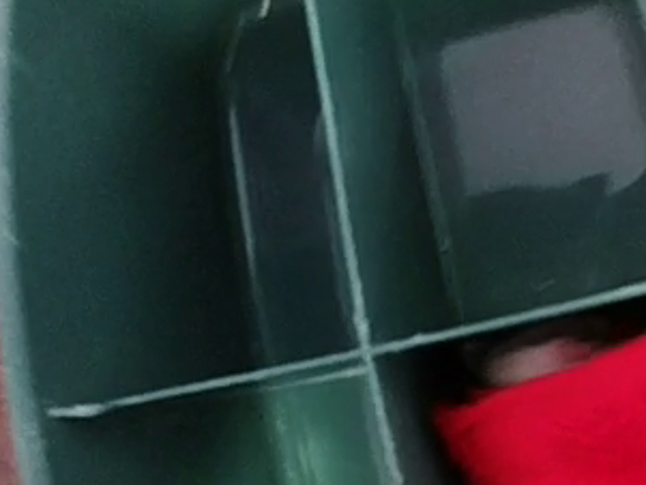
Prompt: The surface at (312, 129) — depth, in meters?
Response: 0.201 meters, roughly.

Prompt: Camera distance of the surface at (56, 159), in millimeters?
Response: It's 154 millimeters away.

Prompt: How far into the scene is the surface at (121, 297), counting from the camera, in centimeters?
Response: It's about 16.1 centimeters away.

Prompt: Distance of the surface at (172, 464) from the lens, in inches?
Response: Maybe 6.2 inches.

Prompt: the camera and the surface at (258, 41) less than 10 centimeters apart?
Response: No

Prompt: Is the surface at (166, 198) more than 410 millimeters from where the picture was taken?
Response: No

